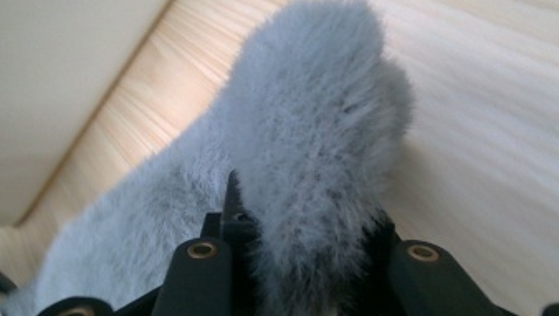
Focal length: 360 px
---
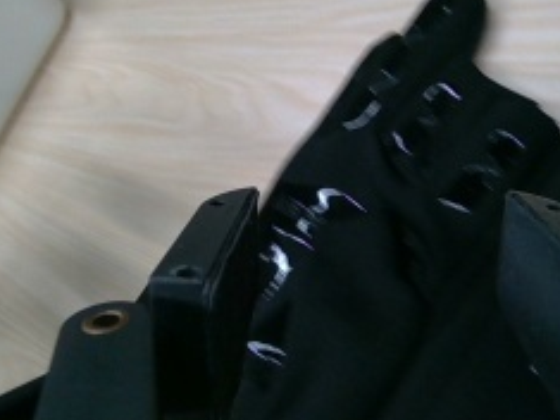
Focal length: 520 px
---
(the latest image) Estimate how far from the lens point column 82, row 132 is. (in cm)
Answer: 37.4 centimeters
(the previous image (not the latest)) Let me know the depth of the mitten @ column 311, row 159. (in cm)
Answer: 7.9 centimeters
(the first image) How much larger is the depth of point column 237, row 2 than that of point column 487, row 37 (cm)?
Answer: 7.9 centimeters
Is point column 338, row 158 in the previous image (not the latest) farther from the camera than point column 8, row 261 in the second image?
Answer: no
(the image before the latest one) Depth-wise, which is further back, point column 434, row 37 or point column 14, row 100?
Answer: point column 14, row 100
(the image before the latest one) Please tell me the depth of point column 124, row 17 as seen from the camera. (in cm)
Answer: 23.4 centimeters
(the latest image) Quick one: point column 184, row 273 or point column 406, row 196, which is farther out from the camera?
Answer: point column 406, row 196
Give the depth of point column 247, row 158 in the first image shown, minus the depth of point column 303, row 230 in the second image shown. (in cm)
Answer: -11.5 centimeters
